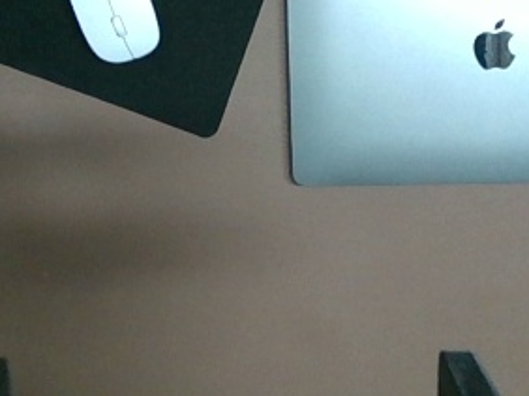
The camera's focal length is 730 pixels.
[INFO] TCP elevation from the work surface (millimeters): 399
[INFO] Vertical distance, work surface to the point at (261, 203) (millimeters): 0
